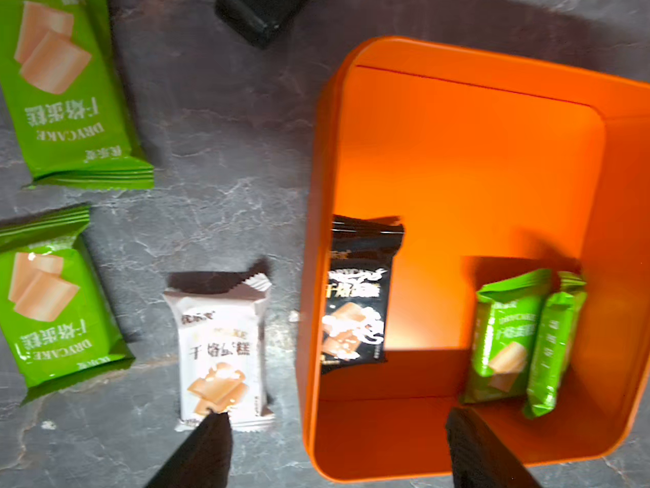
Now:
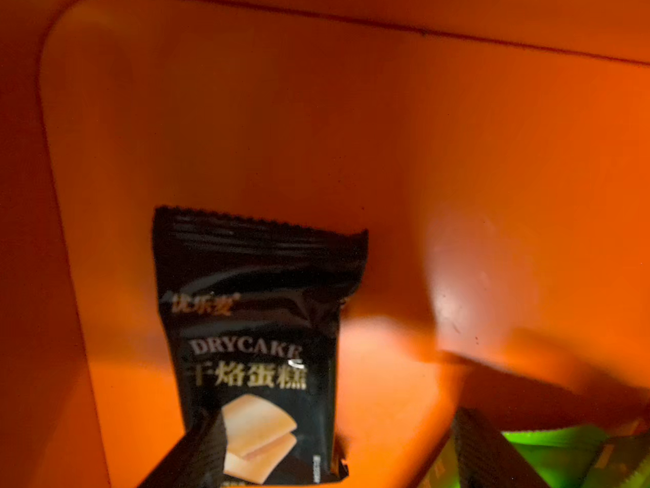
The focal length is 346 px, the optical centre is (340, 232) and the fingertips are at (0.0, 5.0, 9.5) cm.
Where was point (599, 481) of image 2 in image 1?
[554, 300]
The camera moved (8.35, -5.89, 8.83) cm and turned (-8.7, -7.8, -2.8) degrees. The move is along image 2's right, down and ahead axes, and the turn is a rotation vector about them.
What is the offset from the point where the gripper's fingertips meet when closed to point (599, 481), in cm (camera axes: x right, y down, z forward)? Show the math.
Same point in image 1: (554, 300)
Lens distortion: small
Without the rotation = (554, 300) rotated by (8.7, 7.8, 2.8) degrees = (617, 263)
Parallax in y = 263 − 481 = -218 px
Pixels from centre = 263 − 232 = 31 px
Depth = (focal length × move down − pixels from centre × move ahead) / parallax = (346 × (-5.89) − 31 × 8.83) / (-218) = (-2037.94 − 273.73) / (-218) = -2311.67 / (-218) = 10.6 cm
Right of the camera ≈ 8.0 cm
Down from the camera ≈ 7.2 cm
Offset = (right, down, depth) − fingertips = (8.0, 7.2, 10.6) − (0.0, 5.0, 9.5) = (8.0, 2.2, 1.1) cm
If I closed now, would that point be between the fingertips? no
